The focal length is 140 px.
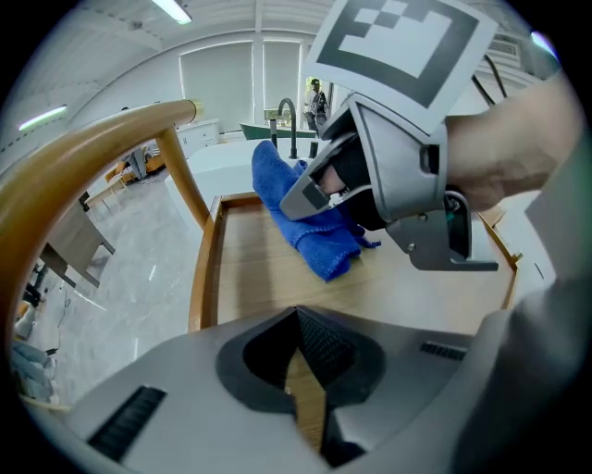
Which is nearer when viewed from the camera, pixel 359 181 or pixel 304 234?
pixel 359 181

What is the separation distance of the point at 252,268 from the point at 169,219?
1.659 meters

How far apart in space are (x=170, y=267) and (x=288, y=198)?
1.199 meters

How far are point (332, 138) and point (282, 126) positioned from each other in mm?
4004

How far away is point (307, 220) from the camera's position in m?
0.140

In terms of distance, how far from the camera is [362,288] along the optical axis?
12.2 centimetres

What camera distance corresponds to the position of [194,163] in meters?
0.665

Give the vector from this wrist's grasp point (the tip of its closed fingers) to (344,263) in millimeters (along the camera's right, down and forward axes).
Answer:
(40, -30, 21)

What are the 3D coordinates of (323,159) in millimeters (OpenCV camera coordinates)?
(20, -57, 92)

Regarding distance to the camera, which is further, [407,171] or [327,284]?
[327,284]

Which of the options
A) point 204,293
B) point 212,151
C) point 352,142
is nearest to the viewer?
point 352,142

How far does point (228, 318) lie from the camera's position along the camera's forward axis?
0.100 m

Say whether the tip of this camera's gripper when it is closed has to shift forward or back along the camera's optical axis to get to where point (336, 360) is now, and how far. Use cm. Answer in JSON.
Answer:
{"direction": "back", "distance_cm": 6.0}

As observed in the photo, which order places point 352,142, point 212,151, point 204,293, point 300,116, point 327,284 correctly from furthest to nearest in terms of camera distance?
point 300,116 → point 212,151 → point 327,284 → point 204,293 → point 352,142

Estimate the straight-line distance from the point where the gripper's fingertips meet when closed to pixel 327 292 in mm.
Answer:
24

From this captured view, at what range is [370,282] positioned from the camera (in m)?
0.125

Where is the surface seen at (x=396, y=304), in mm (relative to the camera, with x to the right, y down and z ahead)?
(97, 63, 111)

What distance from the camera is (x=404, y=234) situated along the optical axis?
9.4 centimetres

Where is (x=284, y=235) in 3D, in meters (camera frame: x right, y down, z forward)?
(-0.012, -0.003, 0.149)

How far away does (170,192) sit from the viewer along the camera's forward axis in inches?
22.29

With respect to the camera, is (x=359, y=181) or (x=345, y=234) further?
(x=345, y=234)

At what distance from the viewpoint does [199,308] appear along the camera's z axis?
0.090 m

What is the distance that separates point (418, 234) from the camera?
0.280 feet

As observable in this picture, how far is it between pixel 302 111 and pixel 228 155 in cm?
325.1

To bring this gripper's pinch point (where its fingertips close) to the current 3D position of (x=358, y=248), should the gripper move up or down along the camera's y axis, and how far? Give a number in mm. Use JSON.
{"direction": "up", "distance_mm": 44}

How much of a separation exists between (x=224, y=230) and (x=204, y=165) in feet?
2.380

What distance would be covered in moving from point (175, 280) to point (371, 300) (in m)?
1.147
